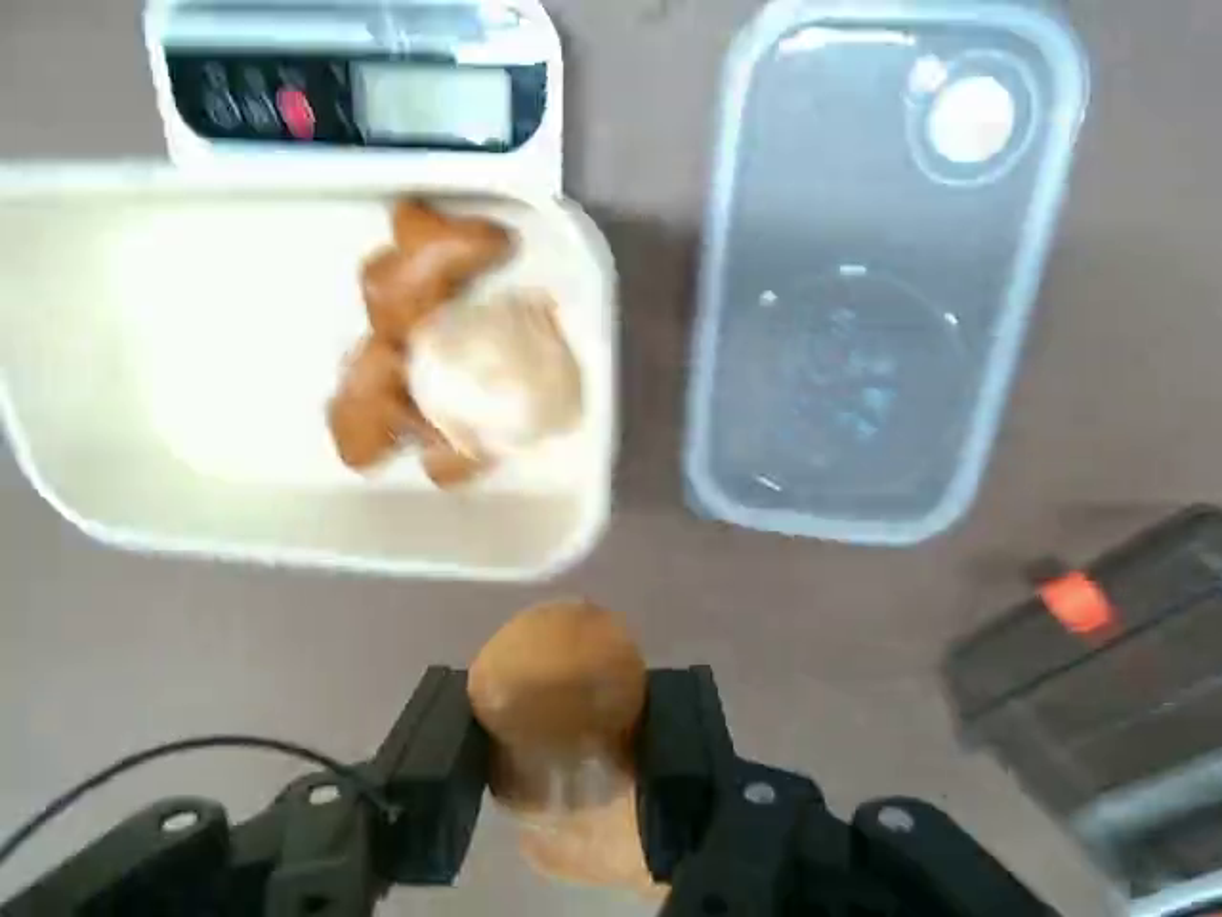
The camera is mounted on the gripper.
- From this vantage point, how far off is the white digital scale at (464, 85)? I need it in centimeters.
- 24.6 cm, roughly.
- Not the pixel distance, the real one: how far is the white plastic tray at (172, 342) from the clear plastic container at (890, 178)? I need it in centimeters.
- The distance is about 26.5 cm.
